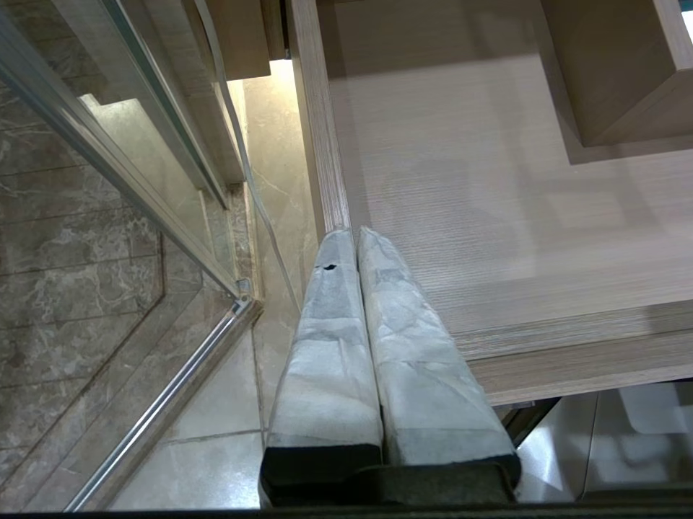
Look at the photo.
<question>What's the as-the-crow-flies distance from the surface at (0,494) to the surface at (380,100) in inches? Roughly is fine.</question>
<answer>That's roughly 26 inches.</answer>
<question>Guess how far the surface at (73,493) is from the lens. (in inches) Roughly is fine.</question>
<answer>22 inches.</answer>
<question>Farther one, the surface at (0,494) or the surface at (564,101)?</question>
<answer>Farther: the surface at (0,494)</answer>
<question>From the camera, how far is the surface at (221,484) in inches? Roughly is fine.</question>
<answer>About 24 inches.</answer>
